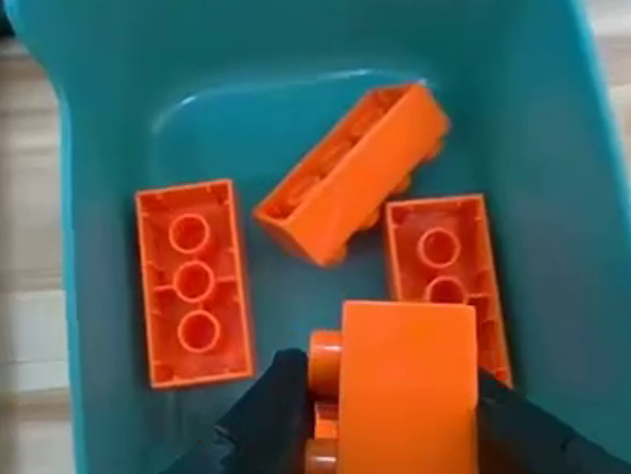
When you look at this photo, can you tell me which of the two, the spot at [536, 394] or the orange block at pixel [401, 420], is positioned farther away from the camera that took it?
The spot at [536, 394] is the more distant one.
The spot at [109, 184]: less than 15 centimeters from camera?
no
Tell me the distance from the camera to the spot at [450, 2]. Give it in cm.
19.8 centimeters or so.
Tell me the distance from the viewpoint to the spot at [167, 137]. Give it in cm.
About 22.7 centimeters from the camera.
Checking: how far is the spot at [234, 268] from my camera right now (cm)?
19.6 centimeters.
